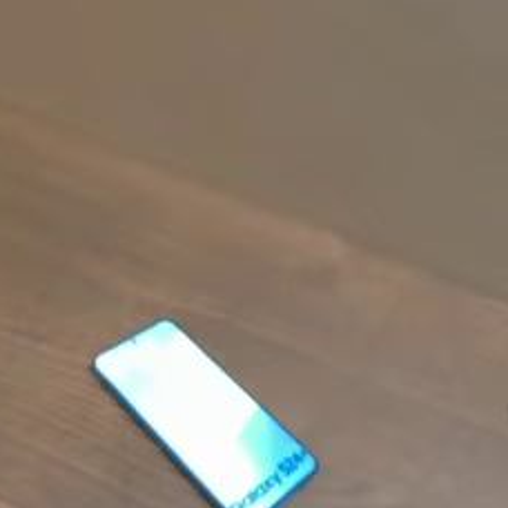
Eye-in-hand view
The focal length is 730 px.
Input: What's the overall length of the phone in centimeters? A rough figure will do.
Output: 16 cm
Input: What distance is the phone from the camera at in centimeters? A rough figure will do.
Output: 47 cm
